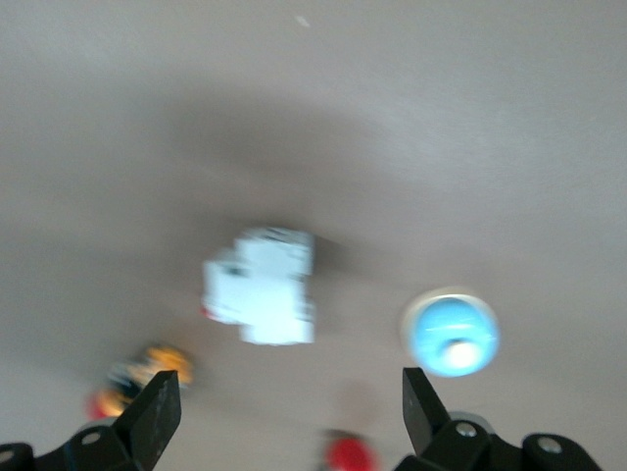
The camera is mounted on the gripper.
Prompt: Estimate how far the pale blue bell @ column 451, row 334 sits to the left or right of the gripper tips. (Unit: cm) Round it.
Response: right: 11cm

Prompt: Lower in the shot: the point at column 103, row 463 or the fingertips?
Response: the point at column 103, row 463

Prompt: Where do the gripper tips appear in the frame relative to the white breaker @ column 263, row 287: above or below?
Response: below

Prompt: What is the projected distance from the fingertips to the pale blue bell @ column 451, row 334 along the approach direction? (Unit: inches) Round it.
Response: 4in

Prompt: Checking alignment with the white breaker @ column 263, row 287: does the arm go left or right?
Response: left

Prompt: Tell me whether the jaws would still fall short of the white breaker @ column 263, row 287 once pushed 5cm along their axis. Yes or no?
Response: yes

